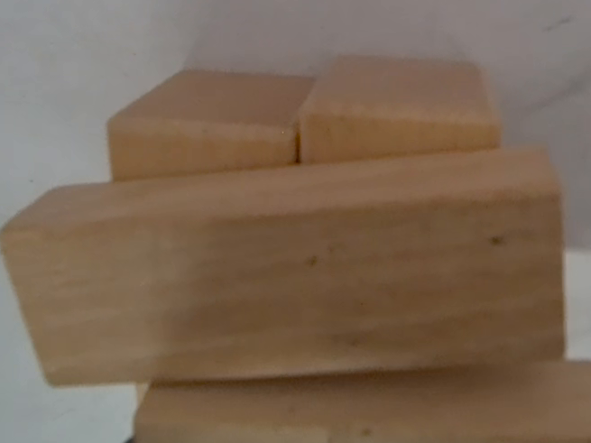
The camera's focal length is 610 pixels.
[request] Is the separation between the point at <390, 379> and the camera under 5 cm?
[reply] No
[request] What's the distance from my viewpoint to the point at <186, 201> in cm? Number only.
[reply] 9
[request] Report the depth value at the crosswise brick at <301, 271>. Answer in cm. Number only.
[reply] 8
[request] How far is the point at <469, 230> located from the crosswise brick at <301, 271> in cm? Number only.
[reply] 2
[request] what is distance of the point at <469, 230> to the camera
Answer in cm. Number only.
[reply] 7
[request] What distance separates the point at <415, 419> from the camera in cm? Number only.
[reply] 9
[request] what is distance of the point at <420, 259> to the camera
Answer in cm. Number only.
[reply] 8
